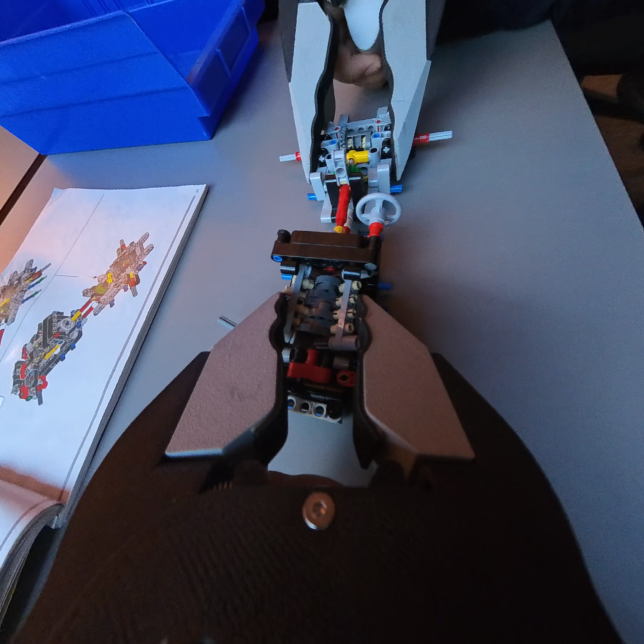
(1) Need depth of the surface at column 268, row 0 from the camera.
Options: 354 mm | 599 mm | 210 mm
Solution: 354 mm
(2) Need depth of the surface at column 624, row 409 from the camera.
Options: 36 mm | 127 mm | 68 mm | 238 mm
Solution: 127 mm
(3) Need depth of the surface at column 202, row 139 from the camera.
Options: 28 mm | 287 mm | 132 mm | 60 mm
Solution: 287 mm
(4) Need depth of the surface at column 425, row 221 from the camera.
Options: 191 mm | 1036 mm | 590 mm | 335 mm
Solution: 191 mm
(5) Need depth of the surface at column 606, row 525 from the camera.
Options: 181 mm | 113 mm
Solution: 113 mm
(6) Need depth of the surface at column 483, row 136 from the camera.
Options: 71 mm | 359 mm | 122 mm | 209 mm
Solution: 209 mm
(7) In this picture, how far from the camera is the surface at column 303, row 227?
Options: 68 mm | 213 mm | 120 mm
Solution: 213 mm
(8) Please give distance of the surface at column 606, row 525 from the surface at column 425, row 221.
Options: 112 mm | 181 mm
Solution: 181 mm
